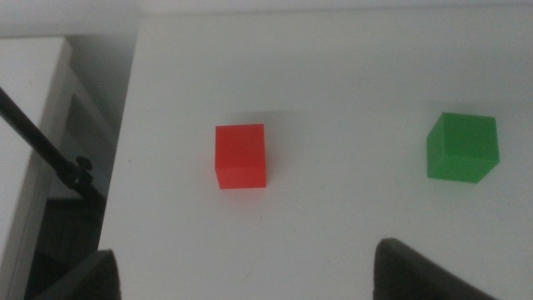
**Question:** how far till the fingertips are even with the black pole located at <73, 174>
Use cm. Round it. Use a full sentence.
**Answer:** The black pole located at <73, 174> lies ahead of the gripper tips, along the gripper axis, by 38 cm.

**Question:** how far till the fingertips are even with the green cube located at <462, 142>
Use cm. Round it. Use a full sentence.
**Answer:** The green cube located at <462, 142> lies ahead of the gripper tips, along the gripper axis, by 29 cm.

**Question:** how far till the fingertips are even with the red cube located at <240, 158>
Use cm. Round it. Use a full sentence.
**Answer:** The red cube located at <240, 158> lies ahead of the gripper tips, along the gripper axis, by 29 cm.

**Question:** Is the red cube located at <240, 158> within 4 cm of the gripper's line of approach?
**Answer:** No

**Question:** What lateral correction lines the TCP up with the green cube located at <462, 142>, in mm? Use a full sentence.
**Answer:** The horizontal offset in the image from the tool tip to the green cube located at <462, 142> is 214 mm right.

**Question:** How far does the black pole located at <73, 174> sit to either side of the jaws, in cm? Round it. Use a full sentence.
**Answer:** The TCP must translate sideways to align with the black pole located at <73, 174>, by 20 cm left.

